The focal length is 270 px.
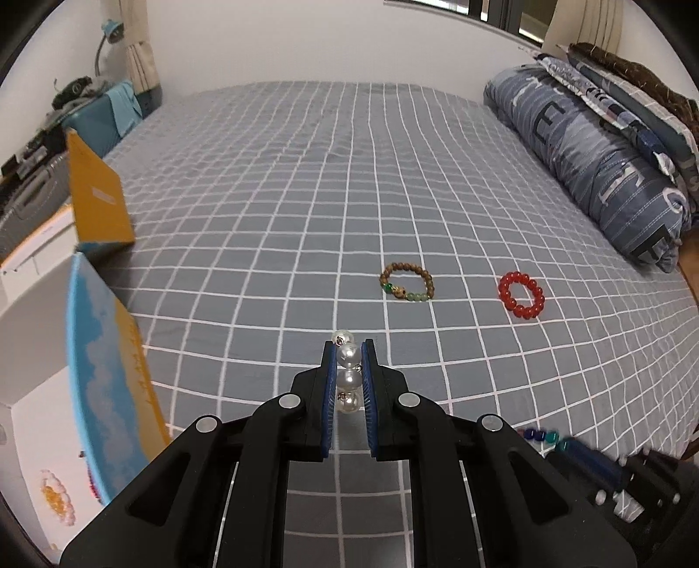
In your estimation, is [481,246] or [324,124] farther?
[324,124]

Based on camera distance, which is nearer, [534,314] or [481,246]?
[534,314]

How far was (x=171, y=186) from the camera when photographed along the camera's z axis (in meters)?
0.429

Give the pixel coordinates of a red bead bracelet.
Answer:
(522, 295)

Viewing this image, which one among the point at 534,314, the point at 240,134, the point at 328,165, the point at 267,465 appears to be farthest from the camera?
the point at 240,134

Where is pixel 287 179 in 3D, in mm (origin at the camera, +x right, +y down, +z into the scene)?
(-106, -190, 439)

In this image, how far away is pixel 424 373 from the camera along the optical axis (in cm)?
22.7

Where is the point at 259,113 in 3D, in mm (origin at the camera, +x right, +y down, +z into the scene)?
(-271, -534, 671)

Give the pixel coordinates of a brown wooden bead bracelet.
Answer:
[406, 284]

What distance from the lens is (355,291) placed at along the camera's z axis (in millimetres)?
283

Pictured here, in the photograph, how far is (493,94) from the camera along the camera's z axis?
74.4 cm

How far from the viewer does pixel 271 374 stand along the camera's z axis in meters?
0.219

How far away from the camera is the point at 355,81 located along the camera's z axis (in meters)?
0.824

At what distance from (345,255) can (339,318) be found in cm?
9.1

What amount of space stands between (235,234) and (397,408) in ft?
1.068

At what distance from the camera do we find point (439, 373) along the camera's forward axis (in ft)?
0.745

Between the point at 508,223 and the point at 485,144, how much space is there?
42.1 centimetres

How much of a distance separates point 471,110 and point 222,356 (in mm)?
1066

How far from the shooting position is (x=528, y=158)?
0.648 m

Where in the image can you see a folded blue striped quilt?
(603,175)

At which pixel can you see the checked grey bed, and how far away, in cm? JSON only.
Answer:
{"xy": [262, 210], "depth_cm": 37.3}
